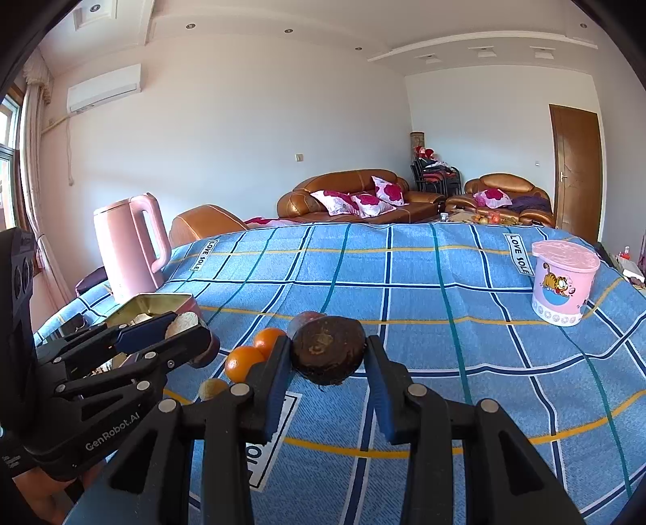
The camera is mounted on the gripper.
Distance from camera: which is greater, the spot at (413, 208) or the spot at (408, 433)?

the spot at (413, 208)

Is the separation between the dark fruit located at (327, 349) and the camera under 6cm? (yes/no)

no

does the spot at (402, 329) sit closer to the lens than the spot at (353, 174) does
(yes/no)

yes

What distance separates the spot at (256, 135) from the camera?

227.1cm

